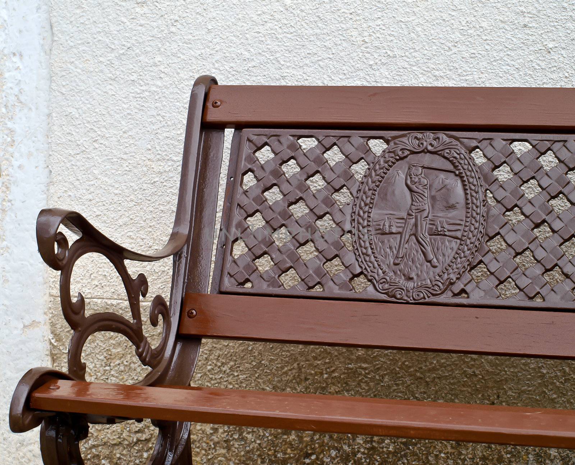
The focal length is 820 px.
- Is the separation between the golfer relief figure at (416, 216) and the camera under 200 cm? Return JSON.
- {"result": true}
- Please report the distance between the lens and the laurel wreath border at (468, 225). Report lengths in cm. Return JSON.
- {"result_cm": 107.4}
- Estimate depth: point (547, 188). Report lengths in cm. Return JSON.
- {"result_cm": 108.4}
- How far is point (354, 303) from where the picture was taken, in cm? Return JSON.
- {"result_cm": 106.2}
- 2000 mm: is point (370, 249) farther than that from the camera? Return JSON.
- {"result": false}
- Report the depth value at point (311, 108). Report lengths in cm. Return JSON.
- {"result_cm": 113.4}
